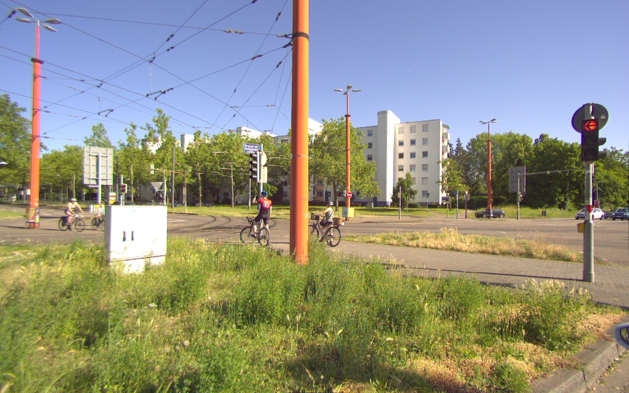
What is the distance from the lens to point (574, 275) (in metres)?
6.76

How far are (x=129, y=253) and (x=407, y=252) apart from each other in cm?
744

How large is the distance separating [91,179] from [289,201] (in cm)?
2934

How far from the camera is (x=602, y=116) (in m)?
6.51

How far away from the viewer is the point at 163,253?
352 inches

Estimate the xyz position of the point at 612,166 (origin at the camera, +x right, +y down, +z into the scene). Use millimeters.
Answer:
(61624, -6472, 67334)

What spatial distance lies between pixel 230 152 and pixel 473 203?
47.2 meters

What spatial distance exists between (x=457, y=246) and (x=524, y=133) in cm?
8025

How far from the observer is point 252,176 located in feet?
42.1

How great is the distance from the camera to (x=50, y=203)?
66.0 meters

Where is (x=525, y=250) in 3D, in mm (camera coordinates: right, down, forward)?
(6471, 1548, 10003)

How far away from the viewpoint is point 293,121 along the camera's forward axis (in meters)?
7.64

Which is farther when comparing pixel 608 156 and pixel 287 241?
pixel 608 156

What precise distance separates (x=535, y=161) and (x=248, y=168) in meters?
61.6

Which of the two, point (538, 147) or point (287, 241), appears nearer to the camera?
point (287, 241)

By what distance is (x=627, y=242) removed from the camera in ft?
40.8

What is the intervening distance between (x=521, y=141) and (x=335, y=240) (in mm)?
81979

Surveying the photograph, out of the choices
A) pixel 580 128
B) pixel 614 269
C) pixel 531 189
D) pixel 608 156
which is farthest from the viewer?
pixel 608 156

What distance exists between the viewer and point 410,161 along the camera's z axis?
7197cm

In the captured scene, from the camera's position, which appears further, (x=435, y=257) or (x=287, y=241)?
(x=435, y=257)

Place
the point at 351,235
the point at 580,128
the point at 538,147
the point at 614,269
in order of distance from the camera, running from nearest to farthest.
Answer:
1. the point at 580,128
2. the point at 614,269
3. the point at 351,235
4. the point at 538,147

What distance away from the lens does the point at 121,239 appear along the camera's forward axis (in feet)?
21.6

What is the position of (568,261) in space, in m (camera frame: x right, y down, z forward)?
(6.57, 1.58, 8.44)
